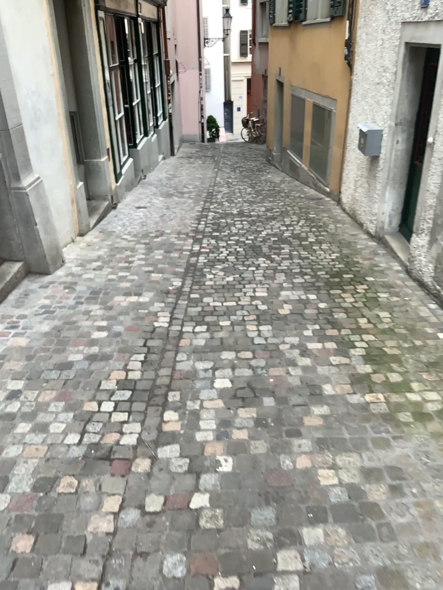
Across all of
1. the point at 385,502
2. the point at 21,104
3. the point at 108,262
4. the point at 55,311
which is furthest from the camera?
the point at 108,262

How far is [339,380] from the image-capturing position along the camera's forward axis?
2826 millimetres

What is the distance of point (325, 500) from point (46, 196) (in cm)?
375

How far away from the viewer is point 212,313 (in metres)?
3.79

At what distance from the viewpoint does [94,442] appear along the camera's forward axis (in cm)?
238

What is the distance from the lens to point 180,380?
291cm

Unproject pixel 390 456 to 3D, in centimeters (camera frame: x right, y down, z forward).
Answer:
(76, 75, 222)

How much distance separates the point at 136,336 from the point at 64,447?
118 centimetres

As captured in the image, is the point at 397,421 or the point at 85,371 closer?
the point at 397,421

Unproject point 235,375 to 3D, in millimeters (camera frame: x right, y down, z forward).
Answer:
(88, 516, 2932)

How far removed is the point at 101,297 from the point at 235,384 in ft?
5.54

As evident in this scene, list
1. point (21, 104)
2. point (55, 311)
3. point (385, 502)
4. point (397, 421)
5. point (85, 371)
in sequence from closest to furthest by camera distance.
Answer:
1. point (385, 502)
2. point (397, 421)
3. point (85, 371)
4. point (55, 311)
5. point (21, 104)

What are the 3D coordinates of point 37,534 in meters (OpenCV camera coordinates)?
(-0.70, 0.93, 1.88)

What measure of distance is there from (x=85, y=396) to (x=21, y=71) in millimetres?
3052

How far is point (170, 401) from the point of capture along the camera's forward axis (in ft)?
8.88

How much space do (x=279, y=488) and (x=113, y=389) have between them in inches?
45.6

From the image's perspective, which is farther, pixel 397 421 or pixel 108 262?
pixel 108 262

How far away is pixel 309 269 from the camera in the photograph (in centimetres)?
468

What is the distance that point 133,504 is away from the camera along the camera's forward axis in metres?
2.03

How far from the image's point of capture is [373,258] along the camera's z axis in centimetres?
498

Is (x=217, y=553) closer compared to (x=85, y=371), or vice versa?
(x=217, y=553)

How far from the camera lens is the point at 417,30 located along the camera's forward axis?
422cm

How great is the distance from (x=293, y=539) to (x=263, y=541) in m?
0.11
